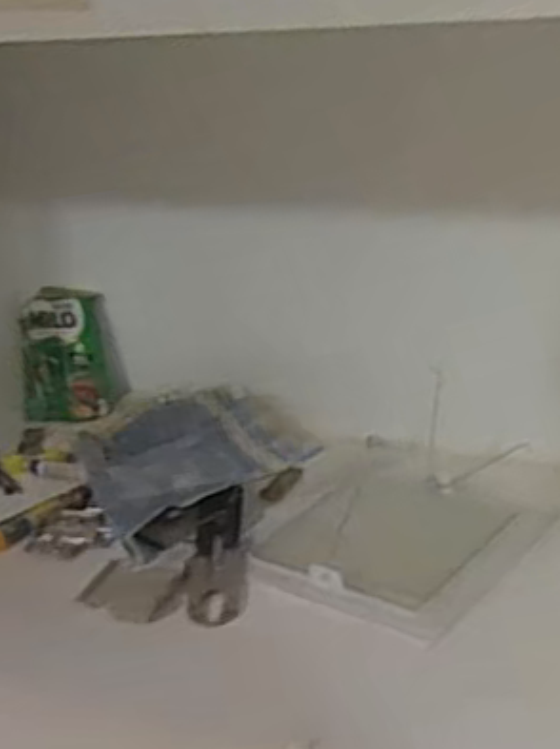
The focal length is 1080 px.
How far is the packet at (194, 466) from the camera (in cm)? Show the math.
Edges: (108, 531), (312, 435)
True size: about 15.3 cm
Size in pixels = sqrt((312 - 108)^2 + (531 - 435)^2) = 225 px
Depth = focal length * true size / size in pixels = 1080 * 15.3 / 225 = 73.4 cm
